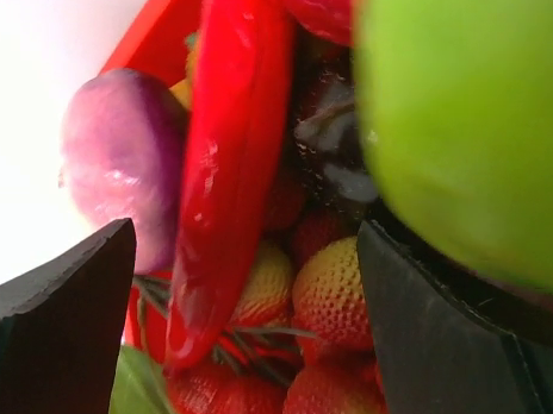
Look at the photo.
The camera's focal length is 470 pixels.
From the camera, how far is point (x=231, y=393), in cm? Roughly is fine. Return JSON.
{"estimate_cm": 16}
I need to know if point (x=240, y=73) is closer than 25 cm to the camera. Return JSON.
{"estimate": true}
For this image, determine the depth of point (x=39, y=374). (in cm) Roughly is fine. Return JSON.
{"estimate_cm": 8}
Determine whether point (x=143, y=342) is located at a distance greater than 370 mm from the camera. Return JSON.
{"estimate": false}
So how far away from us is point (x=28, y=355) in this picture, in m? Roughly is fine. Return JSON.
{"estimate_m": 0.08}
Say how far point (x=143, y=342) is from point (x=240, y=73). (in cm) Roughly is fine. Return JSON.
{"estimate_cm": 13}
